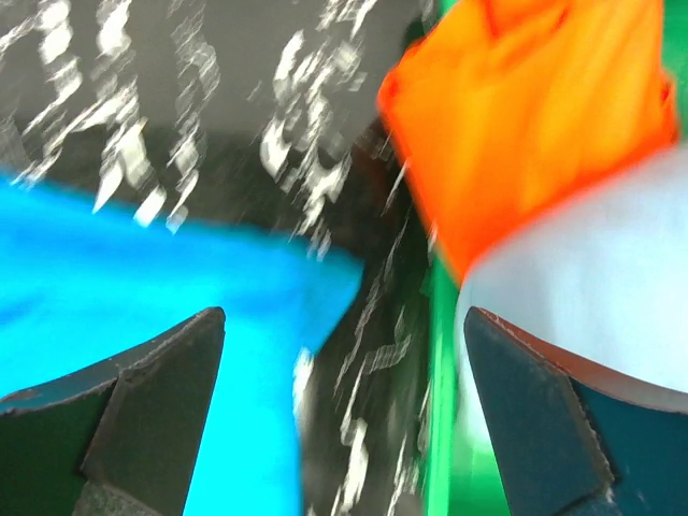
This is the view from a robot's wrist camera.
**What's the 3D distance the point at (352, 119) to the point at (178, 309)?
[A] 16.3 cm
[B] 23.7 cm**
A

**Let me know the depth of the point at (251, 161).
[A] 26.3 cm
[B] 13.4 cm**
A

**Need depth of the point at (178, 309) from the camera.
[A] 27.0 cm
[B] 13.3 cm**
A

